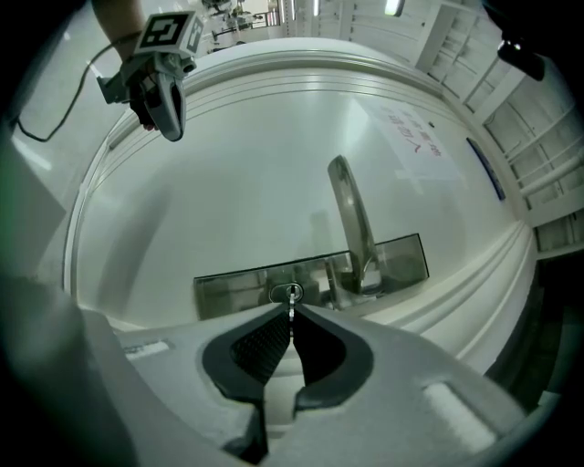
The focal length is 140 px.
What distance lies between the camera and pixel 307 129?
0.743 ft

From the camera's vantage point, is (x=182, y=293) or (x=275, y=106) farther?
(x=275, y=106)

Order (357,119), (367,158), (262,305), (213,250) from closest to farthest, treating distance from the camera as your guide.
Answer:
(262,305) < (213,250) < (367,158) < (357,119)

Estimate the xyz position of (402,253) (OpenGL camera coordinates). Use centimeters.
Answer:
(15.0, -2.7, -15.8)

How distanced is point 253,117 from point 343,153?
218mm

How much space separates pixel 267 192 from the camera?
0.19m

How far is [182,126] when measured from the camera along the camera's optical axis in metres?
0.16

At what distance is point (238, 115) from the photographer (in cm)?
25.4

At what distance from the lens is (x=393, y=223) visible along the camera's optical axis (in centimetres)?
17.2

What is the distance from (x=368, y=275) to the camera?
0.10 m

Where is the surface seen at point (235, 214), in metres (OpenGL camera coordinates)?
(-0.081, 0.026, -0.185)

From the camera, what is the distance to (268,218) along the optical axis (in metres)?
0.18

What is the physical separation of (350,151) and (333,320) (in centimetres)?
24.7

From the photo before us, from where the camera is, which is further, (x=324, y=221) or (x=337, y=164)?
(x=324, y=221)

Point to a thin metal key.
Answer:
[291, 306]

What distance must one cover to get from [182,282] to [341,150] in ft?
1.07

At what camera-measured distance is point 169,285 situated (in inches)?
6.34

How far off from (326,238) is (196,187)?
0.23 metres
